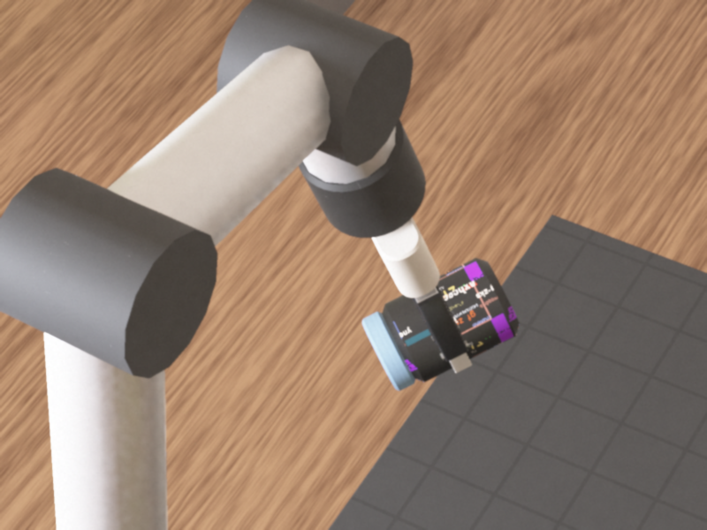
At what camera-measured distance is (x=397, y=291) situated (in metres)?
3.158

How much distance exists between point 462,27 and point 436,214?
435mm

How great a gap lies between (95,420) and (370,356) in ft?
6.605

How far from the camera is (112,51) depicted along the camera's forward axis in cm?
354.1

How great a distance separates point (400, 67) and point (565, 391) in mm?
672

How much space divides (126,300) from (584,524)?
0.820m

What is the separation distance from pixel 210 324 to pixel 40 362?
0.251m

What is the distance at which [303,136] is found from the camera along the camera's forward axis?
115.2cm

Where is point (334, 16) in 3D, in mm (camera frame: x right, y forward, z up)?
(-11, 1204, 139)

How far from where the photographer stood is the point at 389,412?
300.1cm

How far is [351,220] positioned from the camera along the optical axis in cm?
129.6

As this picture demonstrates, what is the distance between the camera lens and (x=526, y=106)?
11.230ft

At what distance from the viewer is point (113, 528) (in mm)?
1118

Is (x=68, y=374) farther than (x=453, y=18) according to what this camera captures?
No

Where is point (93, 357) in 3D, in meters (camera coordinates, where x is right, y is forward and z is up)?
(-0.126, 1.039, -0.045)

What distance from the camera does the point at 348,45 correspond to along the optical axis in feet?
3.872

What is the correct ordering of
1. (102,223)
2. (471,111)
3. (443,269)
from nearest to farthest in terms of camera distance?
1. (102,223)
2. (443,269)
3. (471,111)

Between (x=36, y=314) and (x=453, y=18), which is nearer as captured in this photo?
(x=36, y=314)

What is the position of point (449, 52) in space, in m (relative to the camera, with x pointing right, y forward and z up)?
(0.157, 3.517, 0.348)

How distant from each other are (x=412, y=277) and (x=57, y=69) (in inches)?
89.55

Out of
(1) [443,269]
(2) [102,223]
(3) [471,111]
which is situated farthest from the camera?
(3) [471,111]

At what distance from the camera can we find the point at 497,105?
3426 mm

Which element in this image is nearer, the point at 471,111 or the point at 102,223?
the point at 102,223
